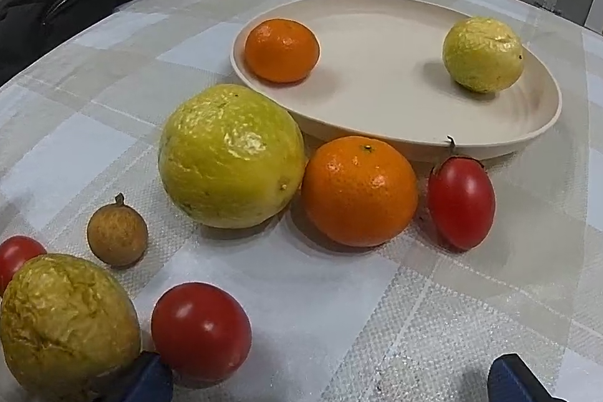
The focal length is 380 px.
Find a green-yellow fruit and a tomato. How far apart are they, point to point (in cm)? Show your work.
Green-yellow fruit: at (231, 146), depth ≈ 12.3 cm
Tomato: at (199, 329), depth ≈ 10.7 cm
Gap in the image plane ≈ 5.9 cm
Depth gap = 12.3 − 10.7 = 1.6 cm
Total distance = √(gap in the image plane² + depth gap²) = √(5.9² + 1.6²) = 6.1 cm
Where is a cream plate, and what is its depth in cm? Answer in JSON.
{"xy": [380, 78], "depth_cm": 23.5}
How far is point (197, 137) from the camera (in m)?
0.122
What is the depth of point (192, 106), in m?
0.128
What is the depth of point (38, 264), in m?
0.084
